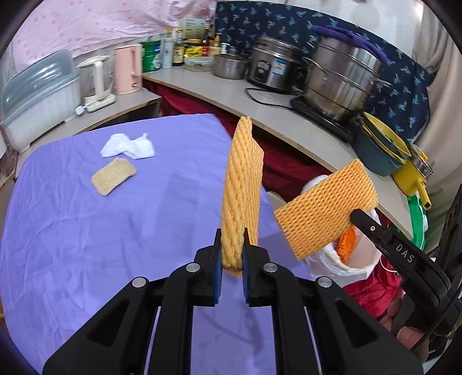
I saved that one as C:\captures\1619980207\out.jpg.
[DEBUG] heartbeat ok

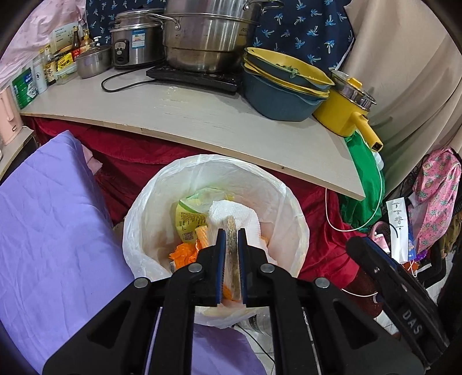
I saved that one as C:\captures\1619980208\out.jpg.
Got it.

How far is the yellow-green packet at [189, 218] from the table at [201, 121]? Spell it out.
eight inches

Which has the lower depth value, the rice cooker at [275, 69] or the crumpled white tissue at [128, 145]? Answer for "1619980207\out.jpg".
the crumpled white tissue

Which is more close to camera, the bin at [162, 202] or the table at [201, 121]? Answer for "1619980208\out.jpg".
the bin

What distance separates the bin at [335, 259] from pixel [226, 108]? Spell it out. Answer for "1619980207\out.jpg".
twenty inches

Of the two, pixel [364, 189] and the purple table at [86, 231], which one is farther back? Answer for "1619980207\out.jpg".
the purple table at [86, 231]

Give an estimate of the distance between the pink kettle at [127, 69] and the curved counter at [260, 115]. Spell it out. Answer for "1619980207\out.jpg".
twenty-five inches

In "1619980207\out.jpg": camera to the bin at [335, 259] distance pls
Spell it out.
ten inches

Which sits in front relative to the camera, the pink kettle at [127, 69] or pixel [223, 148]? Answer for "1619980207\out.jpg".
pixel [223, 148]

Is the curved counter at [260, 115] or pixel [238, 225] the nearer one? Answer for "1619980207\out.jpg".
pixel [238, 225]

